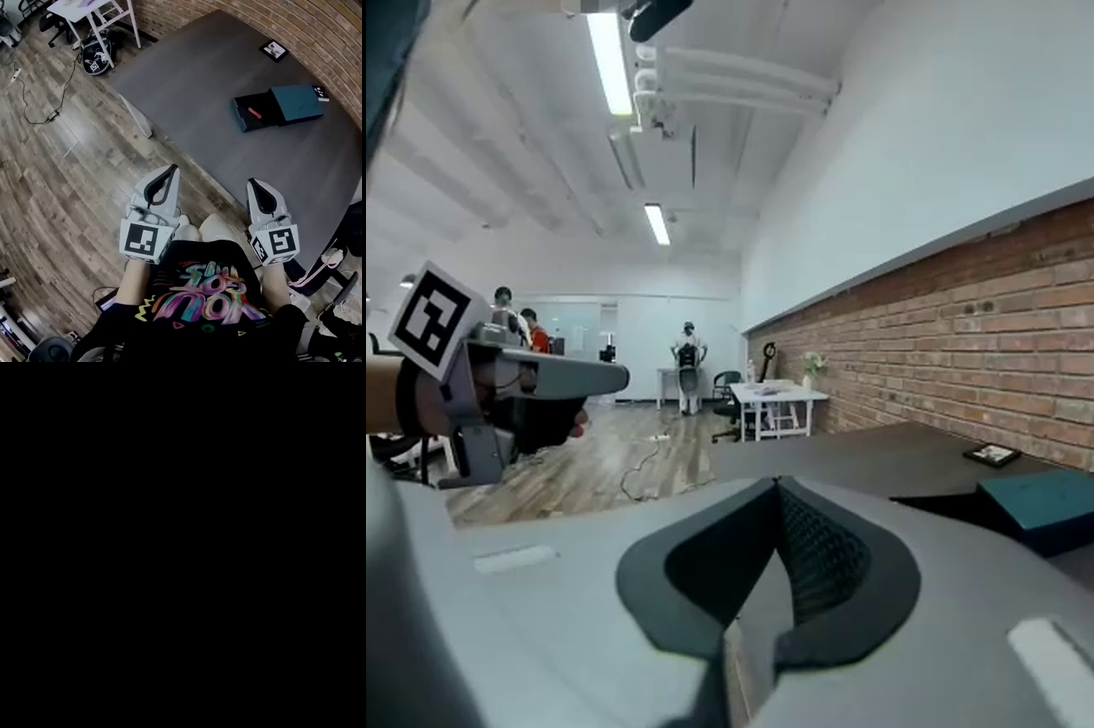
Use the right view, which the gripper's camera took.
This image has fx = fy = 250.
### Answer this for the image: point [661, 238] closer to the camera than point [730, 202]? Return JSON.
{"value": false}

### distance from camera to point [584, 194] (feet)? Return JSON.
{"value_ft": 10.3}

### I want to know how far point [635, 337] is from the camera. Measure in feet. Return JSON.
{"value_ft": 14.5}

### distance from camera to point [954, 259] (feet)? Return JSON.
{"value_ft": 2.0}

